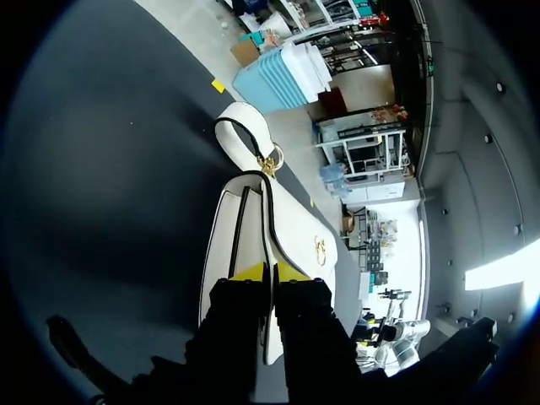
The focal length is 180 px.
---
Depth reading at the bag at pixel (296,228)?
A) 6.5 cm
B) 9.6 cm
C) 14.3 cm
C

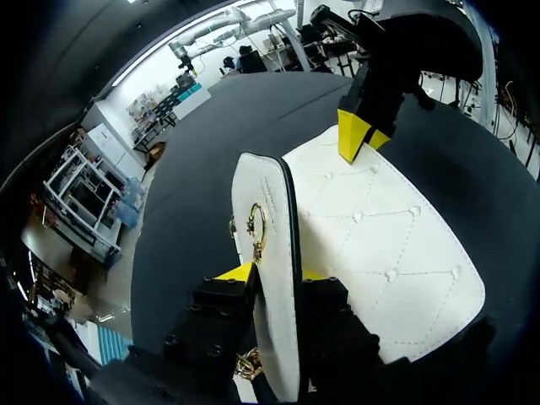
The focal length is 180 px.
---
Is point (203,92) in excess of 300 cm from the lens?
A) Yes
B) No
B

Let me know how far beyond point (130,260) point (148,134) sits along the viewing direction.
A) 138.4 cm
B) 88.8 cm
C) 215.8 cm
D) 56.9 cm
C

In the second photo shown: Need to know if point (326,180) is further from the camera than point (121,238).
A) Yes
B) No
B

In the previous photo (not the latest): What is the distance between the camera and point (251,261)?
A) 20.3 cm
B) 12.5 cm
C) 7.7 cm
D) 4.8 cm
B

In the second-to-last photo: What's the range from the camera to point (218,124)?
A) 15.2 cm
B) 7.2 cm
A

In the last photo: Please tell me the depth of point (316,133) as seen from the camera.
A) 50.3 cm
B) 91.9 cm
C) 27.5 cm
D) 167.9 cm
C

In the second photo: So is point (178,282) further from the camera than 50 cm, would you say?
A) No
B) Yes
A

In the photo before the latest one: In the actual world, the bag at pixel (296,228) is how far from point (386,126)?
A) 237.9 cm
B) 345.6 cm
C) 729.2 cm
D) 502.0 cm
B

